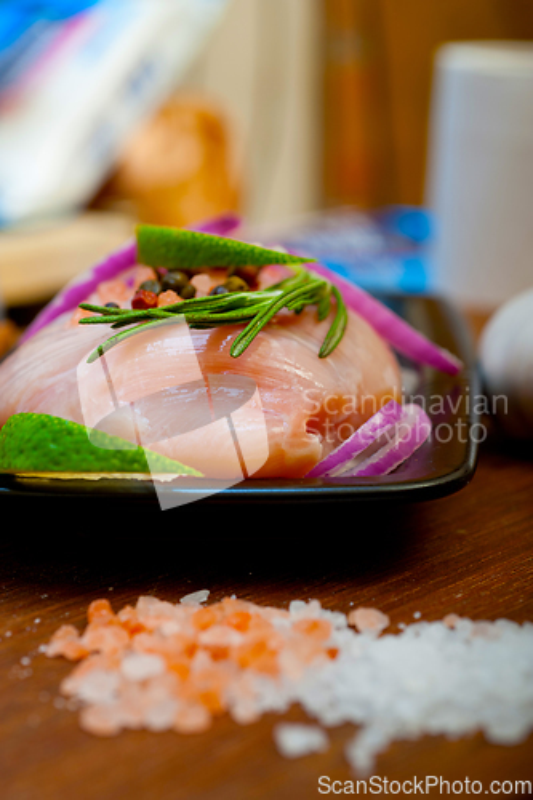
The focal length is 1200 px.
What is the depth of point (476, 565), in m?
0.251
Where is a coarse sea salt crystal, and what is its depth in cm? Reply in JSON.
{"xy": [300, 740], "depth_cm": 20.6}
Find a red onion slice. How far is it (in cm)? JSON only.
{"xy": [111, 272], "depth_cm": 30.6}
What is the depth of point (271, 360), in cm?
26.1
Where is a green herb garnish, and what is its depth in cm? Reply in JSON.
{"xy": [221, 303], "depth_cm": 26.2}
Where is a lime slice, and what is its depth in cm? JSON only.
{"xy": [202, 250], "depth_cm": 27.6}
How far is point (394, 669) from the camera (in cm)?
21.8
